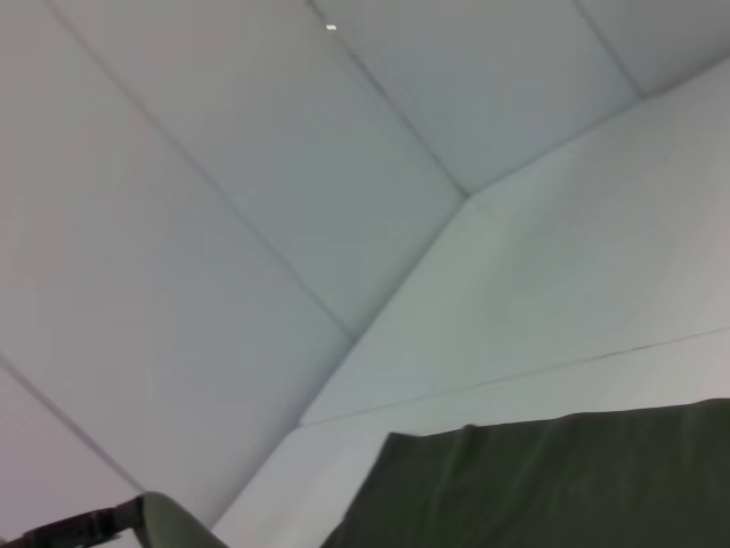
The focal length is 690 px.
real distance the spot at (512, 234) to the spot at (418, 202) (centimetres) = 32.6
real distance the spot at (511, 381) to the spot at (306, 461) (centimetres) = 35.5
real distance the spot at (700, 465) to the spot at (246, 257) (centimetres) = 78.2
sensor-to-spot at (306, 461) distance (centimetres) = 87.9
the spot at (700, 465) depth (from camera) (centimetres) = 39.5
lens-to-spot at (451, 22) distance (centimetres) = 105.7
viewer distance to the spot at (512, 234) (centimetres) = 95.9
